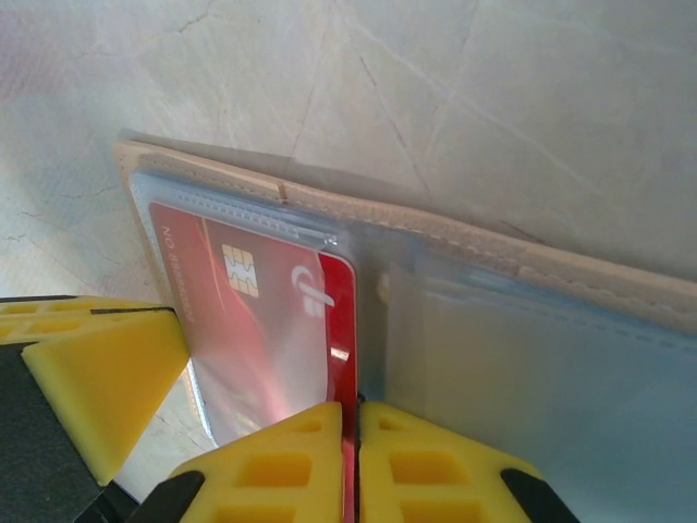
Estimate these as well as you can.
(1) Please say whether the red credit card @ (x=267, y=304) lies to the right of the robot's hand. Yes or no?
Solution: no
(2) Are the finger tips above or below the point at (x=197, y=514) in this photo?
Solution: above
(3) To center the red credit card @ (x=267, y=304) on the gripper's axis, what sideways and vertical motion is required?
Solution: left: 1.8 cm, then up: 2.4 cm
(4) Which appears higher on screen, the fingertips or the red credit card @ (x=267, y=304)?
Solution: the red credit card @ (x=267, y=304)
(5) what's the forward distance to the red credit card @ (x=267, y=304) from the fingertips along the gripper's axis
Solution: roughly 1.1 cm
